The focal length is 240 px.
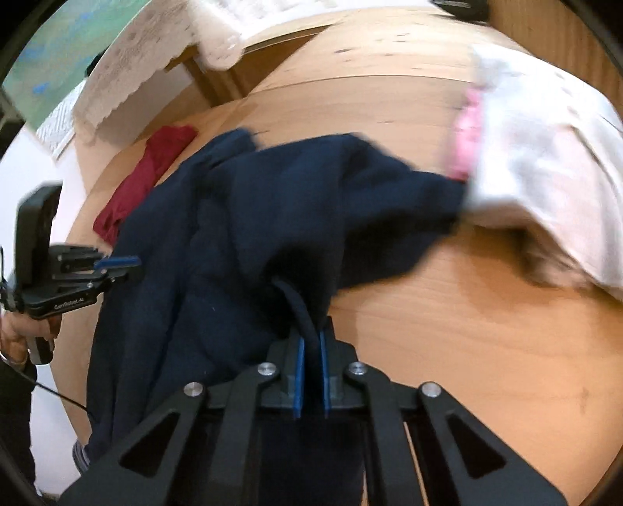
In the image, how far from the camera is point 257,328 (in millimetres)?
134

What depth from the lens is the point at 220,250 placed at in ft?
0.505

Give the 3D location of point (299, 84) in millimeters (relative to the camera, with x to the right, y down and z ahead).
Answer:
(-23, -278, 308)

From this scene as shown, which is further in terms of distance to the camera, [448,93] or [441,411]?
[448,93]

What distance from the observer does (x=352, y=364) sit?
0.250 feet

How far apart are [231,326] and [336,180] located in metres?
0.106

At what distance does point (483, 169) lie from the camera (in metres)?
0.115

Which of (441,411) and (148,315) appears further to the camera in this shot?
(148,315)

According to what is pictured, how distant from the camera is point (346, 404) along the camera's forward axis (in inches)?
2.44

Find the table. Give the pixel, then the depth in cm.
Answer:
[467, 331], 10.7 cm

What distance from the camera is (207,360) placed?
0.425 ft

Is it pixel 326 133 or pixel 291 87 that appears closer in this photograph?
pixel 326 133

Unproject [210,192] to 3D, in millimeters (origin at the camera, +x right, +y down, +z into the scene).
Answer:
(-80, -50, 167)

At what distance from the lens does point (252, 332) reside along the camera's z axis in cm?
13.3

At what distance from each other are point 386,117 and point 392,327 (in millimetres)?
201

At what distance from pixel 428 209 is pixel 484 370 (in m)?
0.100

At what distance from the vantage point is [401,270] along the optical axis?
5.23 inches

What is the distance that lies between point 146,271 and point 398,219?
187mm
